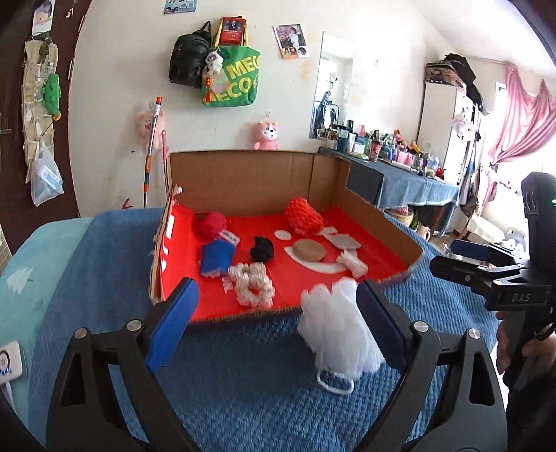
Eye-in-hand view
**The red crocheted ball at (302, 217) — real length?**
approximately 7.5 centimeters

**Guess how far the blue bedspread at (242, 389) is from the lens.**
approximately 15.1 centimeters

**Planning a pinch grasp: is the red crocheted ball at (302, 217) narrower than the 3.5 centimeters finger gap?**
no

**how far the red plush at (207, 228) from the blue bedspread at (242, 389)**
approximately 25.7 centimeters

